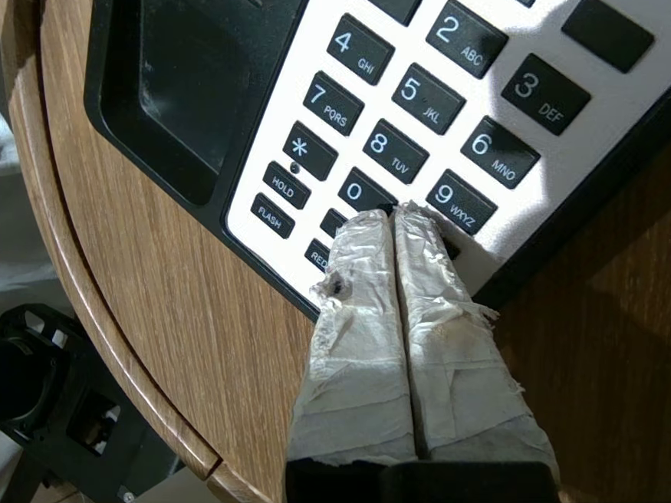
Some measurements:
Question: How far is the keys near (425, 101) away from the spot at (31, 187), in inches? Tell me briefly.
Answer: ~8.7 in

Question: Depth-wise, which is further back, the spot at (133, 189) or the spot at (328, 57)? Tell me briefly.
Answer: Farther: the spot at (133, 189)

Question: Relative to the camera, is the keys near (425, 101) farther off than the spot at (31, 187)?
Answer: No.

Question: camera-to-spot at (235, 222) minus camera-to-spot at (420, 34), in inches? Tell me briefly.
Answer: by 2.1 in

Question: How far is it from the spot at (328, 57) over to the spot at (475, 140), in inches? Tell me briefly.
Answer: Approximately 1.6 in.

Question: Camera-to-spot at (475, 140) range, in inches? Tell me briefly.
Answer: The spot at (475, 140) sits about 4.3 in away.

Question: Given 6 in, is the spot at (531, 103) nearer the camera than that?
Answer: Yes.

